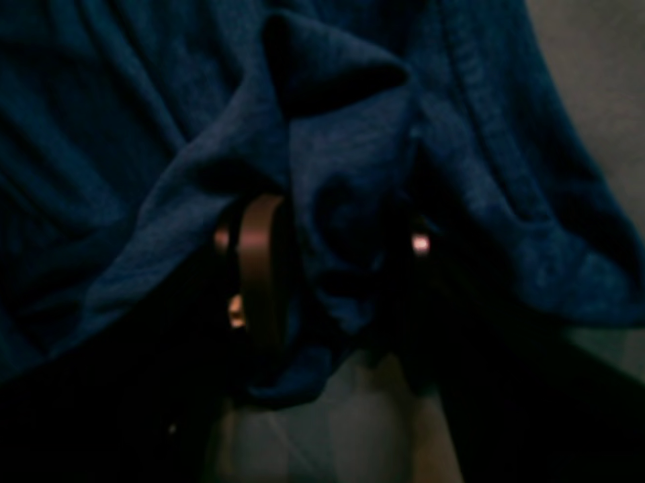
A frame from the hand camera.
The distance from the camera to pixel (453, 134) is 3.5 inches.
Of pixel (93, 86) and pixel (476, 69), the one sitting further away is pixel (93, 86).
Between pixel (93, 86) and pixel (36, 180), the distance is 1.4 inches.
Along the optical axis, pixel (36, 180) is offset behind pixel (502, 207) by 1.4 inches.
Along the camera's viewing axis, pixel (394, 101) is 3.6 inches out.
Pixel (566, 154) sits 3.3 inches from the camera.
